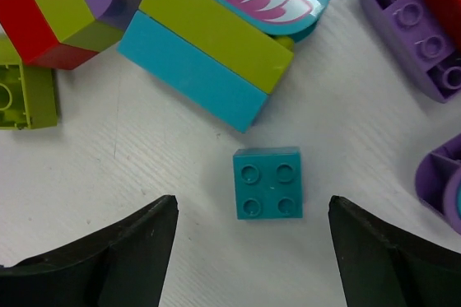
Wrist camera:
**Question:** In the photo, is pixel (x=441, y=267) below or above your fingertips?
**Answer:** below

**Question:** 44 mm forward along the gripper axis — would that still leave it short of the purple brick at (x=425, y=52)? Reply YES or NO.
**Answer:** NO

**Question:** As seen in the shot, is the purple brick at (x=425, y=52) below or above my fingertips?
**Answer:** above

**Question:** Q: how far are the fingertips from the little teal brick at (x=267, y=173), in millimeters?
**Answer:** 16 mm

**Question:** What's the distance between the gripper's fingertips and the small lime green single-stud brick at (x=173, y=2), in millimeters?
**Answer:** 90 mm

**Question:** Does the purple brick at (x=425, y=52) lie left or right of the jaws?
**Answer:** right

